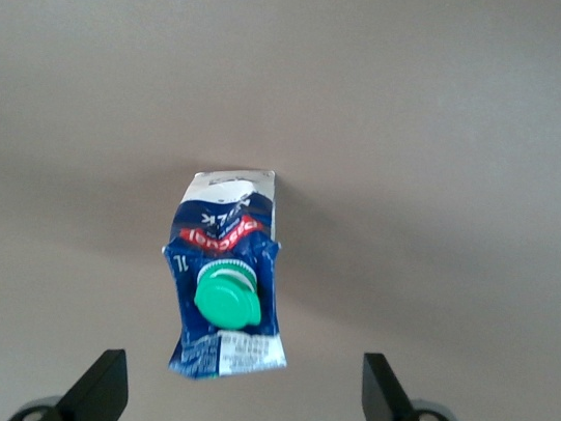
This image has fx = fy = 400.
For this image, determine the depth of pixel (431, 3).
The camera sees pixel (431, 3) at a depth of 33.7 cm.

distance from camera to the milk at (226, 287)?
From the look of it, the milk at (226, 287) is 19.5 cm from the camera.

Tell me the distance from the camera to pixel (161, 206).
Pixel (161, 206) lies at roughly 38.0 cm from the camera.

What's the camera's distance to pixel (477, 38)?
Pixel (477, 38) has a depth from the camera of 34.7 cm.

